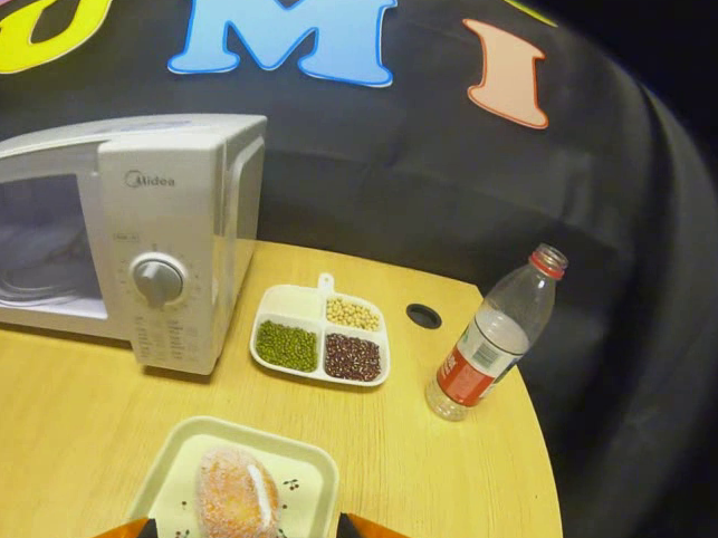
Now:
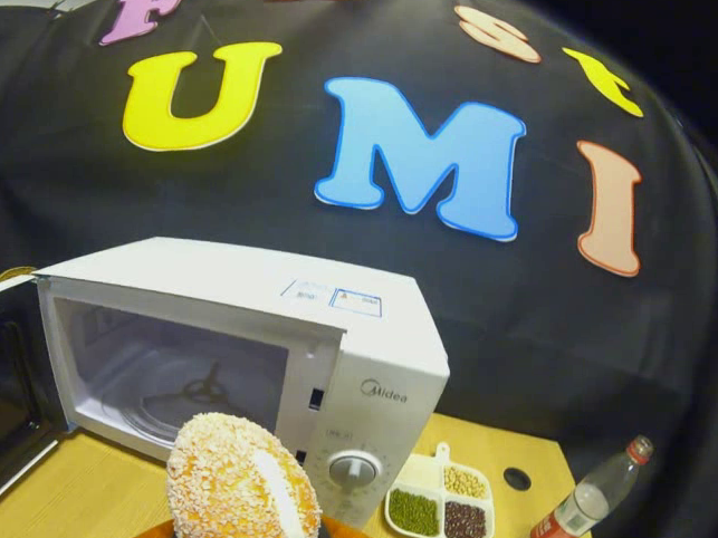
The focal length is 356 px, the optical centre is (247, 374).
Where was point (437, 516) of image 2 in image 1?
[315, 349]
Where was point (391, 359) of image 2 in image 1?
[147, 147]
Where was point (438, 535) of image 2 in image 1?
[316, 370]
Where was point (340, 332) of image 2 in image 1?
[104, 142]
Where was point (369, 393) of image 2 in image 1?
[135, 185]
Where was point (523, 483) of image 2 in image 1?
[431, 321]
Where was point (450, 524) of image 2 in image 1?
[332, 358]
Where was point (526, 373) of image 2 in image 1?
[422, 208]
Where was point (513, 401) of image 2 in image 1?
[412, 239]
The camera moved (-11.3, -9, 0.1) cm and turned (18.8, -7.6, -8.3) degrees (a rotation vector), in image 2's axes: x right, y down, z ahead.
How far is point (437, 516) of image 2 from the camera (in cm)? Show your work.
Same point in image 1: (315, 349)
Lens distortion: too large to triangulate
Depth by eye ≈ 36.6 cm
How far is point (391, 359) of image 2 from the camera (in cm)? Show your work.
Same point in image 1: (147, 147)
Lens distortion: too large to triangulate
Depth by eye ≈ 22.3 cm
